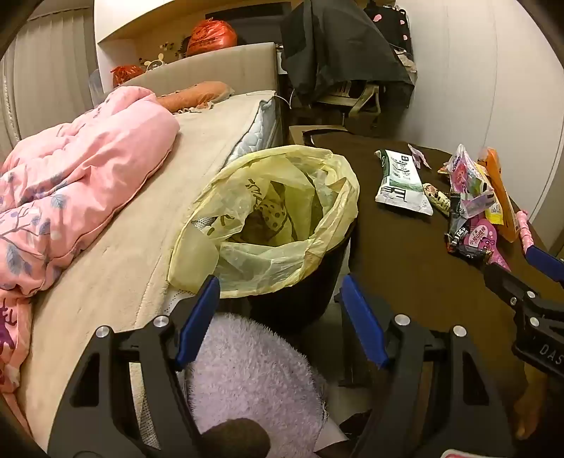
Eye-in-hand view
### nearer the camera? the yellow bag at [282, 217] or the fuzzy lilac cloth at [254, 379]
fuzzy lilac cloth

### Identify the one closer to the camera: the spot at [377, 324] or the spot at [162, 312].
spot at [377, 324]

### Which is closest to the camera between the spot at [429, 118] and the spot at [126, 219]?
spot at [126, 219]

